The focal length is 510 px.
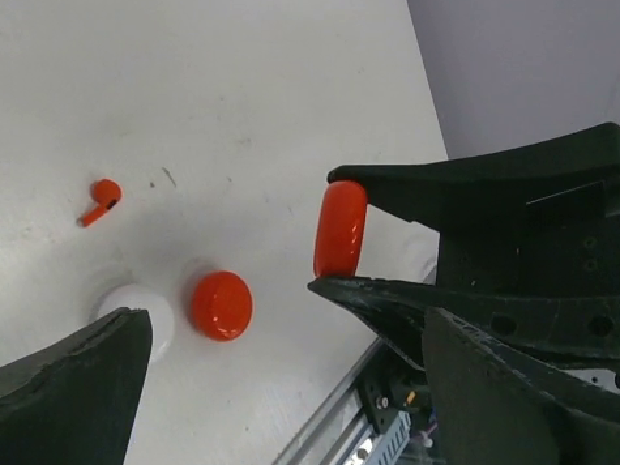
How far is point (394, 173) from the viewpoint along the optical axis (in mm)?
239

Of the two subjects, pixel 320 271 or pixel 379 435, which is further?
pixel 379 435

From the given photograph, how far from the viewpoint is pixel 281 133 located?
44.9 cm

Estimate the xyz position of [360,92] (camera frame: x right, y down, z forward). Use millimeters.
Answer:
(55, -153, 570)

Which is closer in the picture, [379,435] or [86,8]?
[86,8]

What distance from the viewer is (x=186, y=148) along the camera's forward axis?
36.1 cm

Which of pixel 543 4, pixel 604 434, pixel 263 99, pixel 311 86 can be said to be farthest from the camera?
pixel 543 4

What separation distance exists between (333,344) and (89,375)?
1.270 feet

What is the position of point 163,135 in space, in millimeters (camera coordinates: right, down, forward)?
(-100, -66, 347)

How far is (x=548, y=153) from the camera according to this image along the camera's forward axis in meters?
0.227

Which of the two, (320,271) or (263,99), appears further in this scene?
(263,99)

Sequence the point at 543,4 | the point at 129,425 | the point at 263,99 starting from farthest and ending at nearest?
1. the point at 543,4
2. the point at 263,99
3. the point at 129,425

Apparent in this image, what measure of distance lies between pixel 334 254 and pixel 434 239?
0.482m

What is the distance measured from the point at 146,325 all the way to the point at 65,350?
43 millimetres

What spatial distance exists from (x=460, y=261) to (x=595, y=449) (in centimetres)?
20.7

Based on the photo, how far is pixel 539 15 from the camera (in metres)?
0.663

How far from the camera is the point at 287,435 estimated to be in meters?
0.411

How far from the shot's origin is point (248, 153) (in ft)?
1.353

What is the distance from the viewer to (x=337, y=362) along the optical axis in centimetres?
47.7

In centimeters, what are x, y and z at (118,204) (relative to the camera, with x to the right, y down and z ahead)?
(-11.9, -1.7, 31.1)

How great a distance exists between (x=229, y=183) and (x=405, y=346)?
0.201 meters

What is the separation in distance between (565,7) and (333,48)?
1.054 feet

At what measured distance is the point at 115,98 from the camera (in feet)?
1.047
